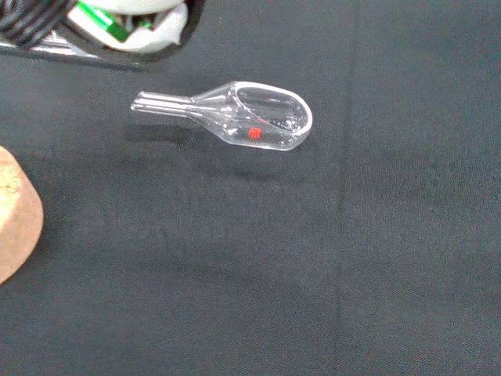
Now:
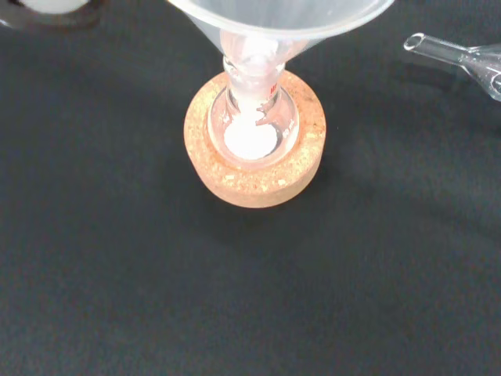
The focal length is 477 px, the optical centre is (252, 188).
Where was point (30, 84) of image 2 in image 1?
out of view
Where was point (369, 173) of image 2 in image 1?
[98, 237]
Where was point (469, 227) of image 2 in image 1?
[210, 274]
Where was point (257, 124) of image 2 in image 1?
out of view
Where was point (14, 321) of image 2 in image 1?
out of view
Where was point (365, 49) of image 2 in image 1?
[97, 118]
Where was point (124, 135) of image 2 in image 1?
out of view
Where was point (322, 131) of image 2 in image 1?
[15, 193]
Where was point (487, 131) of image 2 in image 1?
[225, 175]
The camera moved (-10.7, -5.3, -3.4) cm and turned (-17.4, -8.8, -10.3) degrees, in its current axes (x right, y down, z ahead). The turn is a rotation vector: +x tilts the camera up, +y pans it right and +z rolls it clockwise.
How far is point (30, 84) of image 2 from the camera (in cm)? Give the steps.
Match in image 1: out of view, so can't triangulate
Depth by eye ~ 31.2 cm
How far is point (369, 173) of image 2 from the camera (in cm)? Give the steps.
Match in image 1: (98, 237)
Lens distortion: small
Without the rotation = (98, 237) rotated by (17.4, 8.8, 10.3) degrees = (180, 70)
Parallax in x = 180 - 369 = -189 px
Pixels from centre = 180 - 252 = -72 px
Depth = (focal length * move right - pixels from centre * move ahead) / parallax = (477 * (-10.7) - (-72) * (-3.4)) / (-189) = (-5103.9 - 244.8) / (-189) = -5348.7 / (-189) = 28.3 cm
